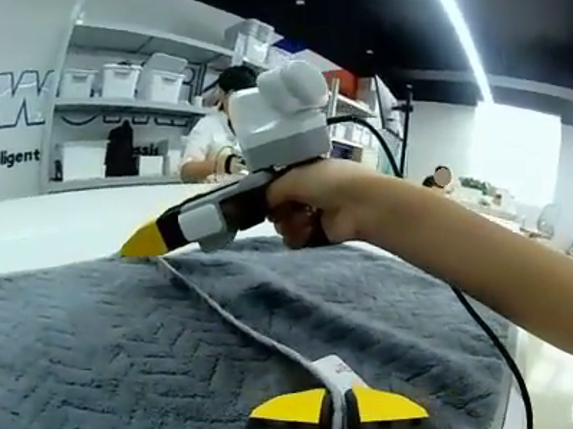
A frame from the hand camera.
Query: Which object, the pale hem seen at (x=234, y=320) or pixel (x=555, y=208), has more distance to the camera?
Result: Pixel (x=555, y=208).
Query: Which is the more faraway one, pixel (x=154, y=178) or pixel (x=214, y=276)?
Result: Pixel (x=154, y=178).
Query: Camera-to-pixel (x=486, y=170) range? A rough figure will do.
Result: 4.5 m.
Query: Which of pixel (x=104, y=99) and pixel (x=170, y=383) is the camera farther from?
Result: Pixel (x=104, y=99).
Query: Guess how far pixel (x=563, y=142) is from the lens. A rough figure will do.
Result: 3.4 m.
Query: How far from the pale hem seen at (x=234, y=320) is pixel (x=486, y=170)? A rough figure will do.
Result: 5.6 m.
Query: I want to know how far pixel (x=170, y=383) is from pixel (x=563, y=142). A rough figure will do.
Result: 5.9 m.
